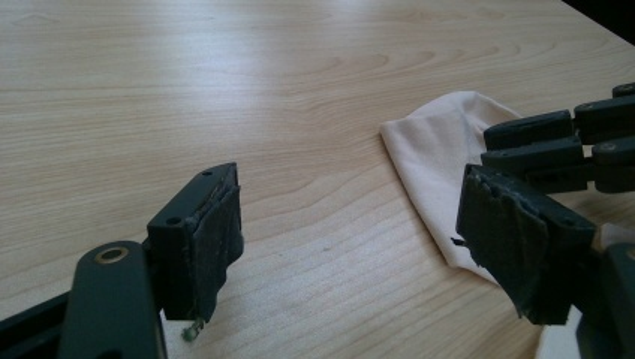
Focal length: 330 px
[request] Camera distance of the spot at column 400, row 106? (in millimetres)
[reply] 213 mm
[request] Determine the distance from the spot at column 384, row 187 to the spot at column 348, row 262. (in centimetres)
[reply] 4.8 cm
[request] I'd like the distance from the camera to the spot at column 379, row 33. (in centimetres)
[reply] 27.3 cm
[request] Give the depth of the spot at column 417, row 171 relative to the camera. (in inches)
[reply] 6.9 in
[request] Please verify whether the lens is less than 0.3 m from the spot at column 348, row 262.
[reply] yep
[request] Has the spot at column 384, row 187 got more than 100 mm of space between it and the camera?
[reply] yep
